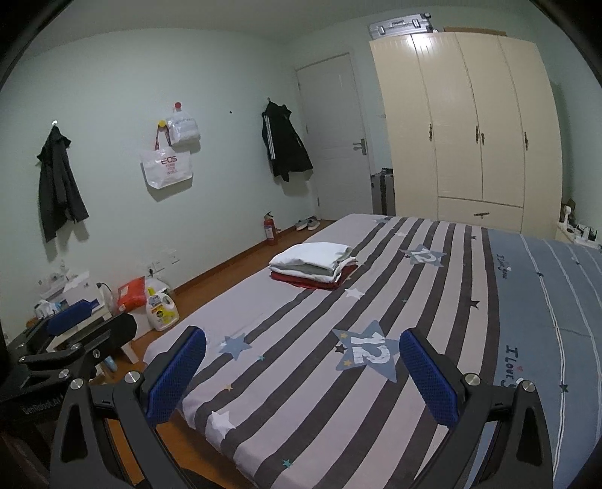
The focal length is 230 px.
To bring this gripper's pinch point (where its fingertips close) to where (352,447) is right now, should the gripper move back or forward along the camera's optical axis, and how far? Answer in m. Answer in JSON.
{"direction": "forward", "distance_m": 0.174}

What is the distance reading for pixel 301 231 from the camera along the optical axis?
2808 millimetres

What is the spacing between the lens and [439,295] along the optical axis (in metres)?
0.627

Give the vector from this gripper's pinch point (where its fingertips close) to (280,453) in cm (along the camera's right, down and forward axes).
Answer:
(-3.9, 30.9, 18.5)

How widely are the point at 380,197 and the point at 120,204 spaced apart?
2.244 m

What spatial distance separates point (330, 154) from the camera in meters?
2.601

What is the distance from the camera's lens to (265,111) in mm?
2173

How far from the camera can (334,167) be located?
2.668 metres

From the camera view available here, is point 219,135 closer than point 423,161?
No

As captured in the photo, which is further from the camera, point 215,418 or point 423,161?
point 423,161

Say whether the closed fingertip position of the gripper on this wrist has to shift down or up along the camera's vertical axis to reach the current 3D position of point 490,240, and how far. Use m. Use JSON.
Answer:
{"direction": "up", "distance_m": 0.146}

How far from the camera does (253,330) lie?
64.7 centimetres

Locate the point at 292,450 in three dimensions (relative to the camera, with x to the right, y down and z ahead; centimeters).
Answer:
(-1.6, 33.9, 31.8)

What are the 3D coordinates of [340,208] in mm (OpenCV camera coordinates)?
(498, -685, 2886)

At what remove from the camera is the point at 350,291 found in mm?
743

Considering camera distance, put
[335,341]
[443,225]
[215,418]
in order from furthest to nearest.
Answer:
[443,225], [335,341], [215,418]

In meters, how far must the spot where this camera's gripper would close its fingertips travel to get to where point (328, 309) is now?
0.564

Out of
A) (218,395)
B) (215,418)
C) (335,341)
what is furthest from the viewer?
(335,341)

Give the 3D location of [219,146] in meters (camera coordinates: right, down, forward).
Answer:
(-0.775, -1.098, 1.906)

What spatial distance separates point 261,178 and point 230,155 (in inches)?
18.02

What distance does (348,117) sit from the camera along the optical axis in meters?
2.241

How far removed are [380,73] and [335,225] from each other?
4.699ft

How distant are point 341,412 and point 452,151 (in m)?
1.864

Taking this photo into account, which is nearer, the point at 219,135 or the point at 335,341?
the point at 335,341

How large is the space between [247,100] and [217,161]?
80.9 cm

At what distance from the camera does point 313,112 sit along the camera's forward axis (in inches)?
97.30

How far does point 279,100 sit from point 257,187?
116.5cm
